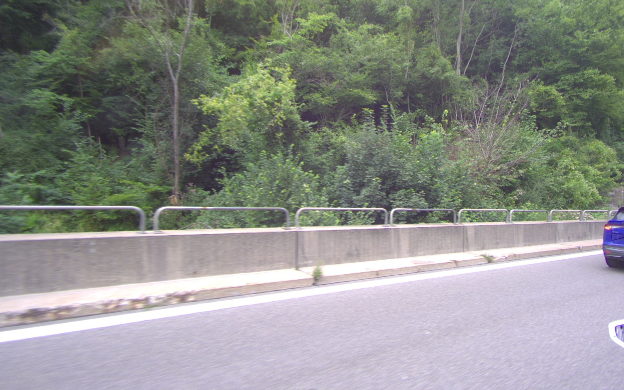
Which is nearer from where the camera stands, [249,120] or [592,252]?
[592,252]

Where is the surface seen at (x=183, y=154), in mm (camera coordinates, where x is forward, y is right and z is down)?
(15377, -6295, -1981)

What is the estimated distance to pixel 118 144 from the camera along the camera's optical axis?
73.4 feet

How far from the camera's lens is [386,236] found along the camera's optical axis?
7246mm

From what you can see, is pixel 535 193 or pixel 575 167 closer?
pixel 535 193

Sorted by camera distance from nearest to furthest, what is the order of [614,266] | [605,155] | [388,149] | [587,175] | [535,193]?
[614,266], [388,149], [535,193], [587,175], [605,155]

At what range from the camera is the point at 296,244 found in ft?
19.9

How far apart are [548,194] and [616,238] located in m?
13.8

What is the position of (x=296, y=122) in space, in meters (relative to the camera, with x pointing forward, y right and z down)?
(13.27, -0.75, -2.97)

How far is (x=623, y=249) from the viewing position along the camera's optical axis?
626cm

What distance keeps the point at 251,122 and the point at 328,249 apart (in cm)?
917

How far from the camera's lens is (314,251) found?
6332mm

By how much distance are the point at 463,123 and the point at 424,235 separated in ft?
33.4

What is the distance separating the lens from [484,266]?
7.17m

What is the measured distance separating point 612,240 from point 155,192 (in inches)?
630

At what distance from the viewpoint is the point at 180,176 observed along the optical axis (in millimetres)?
15391

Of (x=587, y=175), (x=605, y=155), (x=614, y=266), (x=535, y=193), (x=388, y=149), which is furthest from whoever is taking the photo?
(x=605, y=155)

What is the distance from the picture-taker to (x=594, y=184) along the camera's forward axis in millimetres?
19682

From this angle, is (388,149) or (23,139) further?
(23,139)

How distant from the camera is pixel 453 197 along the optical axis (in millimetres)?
14060

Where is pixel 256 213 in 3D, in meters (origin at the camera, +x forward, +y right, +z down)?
(10.22, -1.85, 0.50)

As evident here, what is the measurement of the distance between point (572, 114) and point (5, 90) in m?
33.9

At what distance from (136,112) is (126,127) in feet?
4.55
